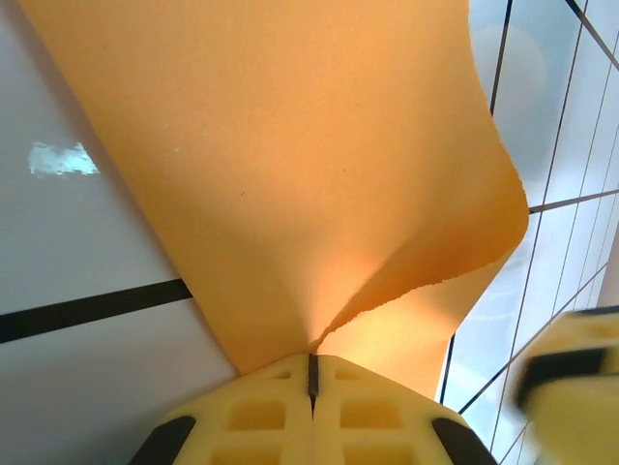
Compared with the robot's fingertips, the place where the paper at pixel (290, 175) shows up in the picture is higher.
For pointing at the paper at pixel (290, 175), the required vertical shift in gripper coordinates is up.
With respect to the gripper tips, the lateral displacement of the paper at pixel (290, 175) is 0.005 metres left.
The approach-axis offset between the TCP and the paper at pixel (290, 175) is 0.006 metres.
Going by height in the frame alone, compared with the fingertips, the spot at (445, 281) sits higher.
